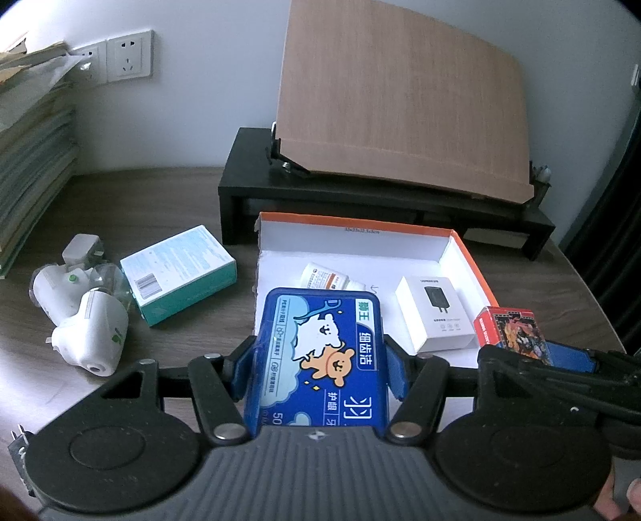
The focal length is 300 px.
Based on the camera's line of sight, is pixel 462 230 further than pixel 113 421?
Yes

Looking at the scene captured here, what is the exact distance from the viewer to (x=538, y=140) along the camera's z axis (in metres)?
0.471

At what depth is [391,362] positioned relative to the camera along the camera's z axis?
4.70 inches

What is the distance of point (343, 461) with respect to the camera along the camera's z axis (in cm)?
5.1

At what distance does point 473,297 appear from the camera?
0.283 meters

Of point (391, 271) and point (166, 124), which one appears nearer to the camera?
point (391, 271)

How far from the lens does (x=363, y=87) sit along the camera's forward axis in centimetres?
30.1

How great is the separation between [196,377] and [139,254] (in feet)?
0.724

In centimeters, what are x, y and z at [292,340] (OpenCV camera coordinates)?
(-1.2, 2.9, 12.6)

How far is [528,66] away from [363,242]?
0.499m

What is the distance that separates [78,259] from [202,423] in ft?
0.941

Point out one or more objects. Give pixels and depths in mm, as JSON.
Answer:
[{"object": "teal box", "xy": [180, 273], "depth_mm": 244}, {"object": "blue floss-pick box", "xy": [321, 357], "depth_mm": 121}, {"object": "orange-rimmed white tray", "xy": [469, 257], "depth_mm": 296}, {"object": "white charger box", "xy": [435, 315], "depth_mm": 255}]

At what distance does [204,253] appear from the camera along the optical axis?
26.6cm

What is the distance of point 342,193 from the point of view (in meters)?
0.292

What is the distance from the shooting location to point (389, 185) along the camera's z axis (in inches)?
12.60

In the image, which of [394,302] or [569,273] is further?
[569,273]

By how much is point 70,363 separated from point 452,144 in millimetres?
472

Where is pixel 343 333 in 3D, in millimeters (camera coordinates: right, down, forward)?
(10, 26, 129)
